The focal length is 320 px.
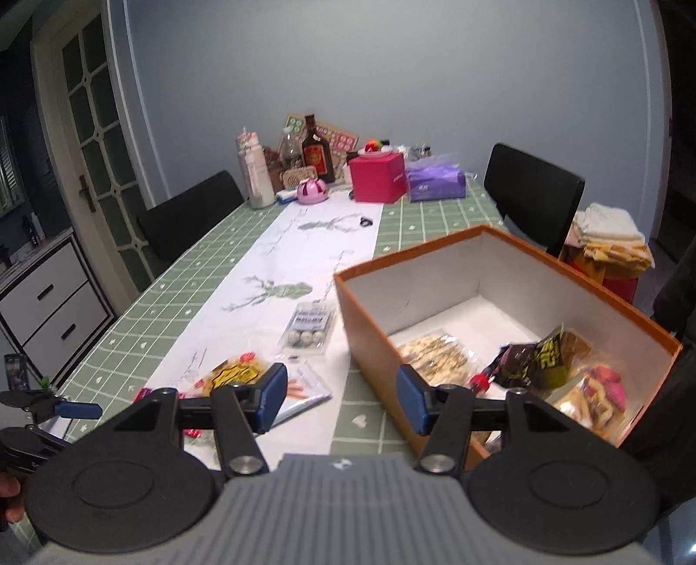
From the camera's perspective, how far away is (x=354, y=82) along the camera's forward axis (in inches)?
35.85

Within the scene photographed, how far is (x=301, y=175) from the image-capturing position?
1.048m

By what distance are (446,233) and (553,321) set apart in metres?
0.355

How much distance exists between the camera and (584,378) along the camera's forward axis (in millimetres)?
218

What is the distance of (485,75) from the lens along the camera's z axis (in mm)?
807

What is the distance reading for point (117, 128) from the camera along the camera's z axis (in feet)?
3.979

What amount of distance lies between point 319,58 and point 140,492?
1165 millimetres

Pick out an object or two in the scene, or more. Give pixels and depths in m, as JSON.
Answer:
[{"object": "orange box", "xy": [374, 326], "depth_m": 0.260}]

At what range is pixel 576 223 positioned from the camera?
0.834 metres

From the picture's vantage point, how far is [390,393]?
11.14 inches

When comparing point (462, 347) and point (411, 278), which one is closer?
point (462, 347)

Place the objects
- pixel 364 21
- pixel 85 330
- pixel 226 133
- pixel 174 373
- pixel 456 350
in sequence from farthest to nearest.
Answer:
pixel 85 330 > pixel 226 133 > pixel 364 21 > pixel 174 373 > pixel 456 350

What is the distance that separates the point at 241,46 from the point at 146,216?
27.23 inches

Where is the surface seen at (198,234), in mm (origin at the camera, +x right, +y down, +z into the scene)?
(-448, -180, 923)

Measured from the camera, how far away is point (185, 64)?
920 mm

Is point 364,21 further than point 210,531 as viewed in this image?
Yes

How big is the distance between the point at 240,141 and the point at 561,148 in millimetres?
1074

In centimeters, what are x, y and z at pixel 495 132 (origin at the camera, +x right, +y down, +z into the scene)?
(50.5, -53.8, 91.0)
